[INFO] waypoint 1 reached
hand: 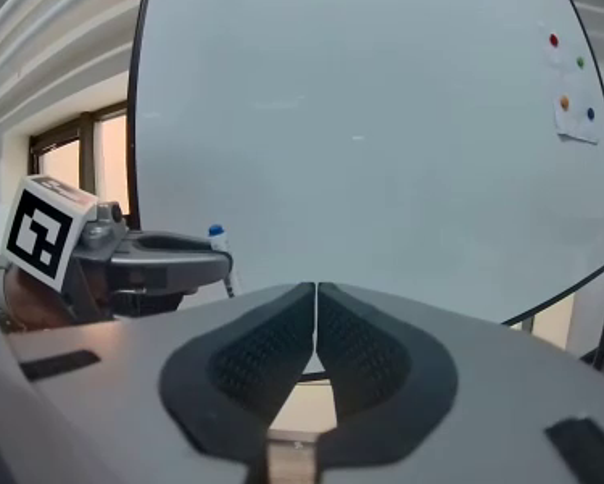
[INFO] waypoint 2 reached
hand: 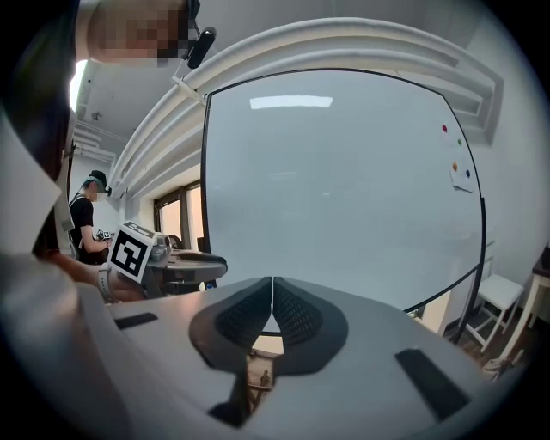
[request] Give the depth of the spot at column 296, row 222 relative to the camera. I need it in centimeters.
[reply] 32.3 centimetres
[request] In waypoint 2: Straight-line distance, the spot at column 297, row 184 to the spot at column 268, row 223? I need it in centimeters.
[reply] 12.7 centimetres
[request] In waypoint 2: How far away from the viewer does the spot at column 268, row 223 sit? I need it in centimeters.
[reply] 33.4 centimetres
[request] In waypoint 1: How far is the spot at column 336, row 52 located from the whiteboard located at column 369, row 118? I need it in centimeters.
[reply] 13.2 centimetres
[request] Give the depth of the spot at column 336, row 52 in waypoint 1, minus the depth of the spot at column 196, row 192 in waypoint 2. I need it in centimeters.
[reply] -122.6 centimetres
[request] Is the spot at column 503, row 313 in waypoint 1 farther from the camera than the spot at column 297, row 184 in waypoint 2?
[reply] yep
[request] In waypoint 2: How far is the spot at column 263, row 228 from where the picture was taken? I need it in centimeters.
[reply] 33.6 centimetres
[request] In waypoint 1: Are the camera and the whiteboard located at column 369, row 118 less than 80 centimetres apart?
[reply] yep
